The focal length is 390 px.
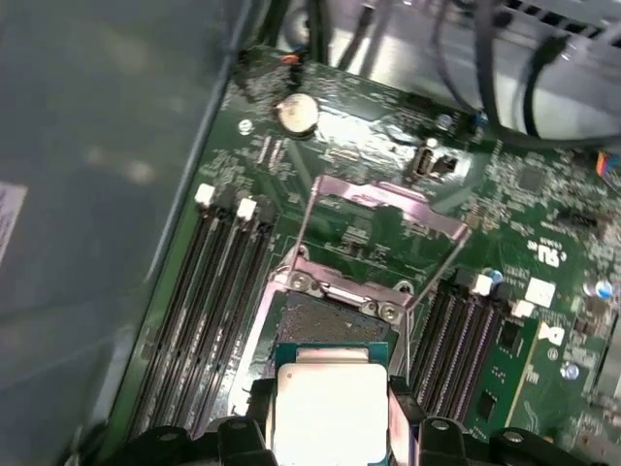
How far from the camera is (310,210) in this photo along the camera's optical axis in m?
0.194

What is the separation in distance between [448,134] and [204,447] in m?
0.174

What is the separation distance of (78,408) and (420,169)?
0.186 meters

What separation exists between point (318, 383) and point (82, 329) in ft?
0.297

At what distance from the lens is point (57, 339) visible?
0.127m

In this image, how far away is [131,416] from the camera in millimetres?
190

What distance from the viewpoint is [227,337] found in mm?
191

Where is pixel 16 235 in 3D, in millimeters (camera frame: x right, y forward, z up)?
(-72, 93, 0)

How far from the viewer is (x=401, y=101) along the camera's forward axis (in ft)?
0.644

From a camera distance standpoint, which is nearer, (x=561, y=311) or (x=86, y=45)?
(x=86, y=45)

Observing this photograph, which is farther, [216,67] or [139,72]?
[216,67]

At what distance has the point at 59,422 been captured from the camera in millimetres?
150

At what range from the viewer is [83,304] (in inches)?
5.36

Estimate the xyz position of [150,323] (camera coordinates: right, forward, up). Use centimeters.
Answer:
(-7.9, 19.1, -4.3)

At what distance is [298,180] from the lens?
0.195 meters

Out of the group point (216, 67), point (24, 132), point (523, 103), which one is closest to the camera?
point (24, 132)

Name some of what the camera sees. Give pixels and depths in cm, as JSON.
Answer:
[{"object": "open socket", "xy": [330, 324], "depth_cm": 19.0}, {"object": "cpu", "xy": [330, 408], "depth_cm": 14.7}]

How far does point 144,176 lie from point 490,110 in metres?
0.147
